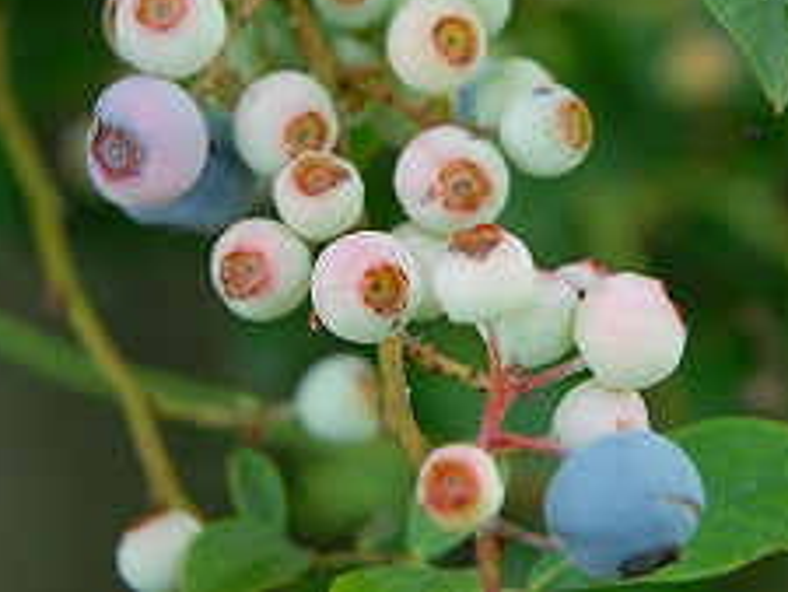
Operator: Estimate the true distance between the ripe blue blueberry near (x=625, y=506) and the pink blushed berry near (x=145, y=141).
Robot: 5.8cm
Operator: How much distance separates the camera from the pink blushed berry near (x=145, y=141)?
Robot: 33.1cm
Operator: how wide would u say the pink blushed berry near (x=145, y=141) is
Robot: 1.2cm
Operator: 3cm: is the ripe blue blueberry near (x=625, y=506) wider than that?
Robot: no
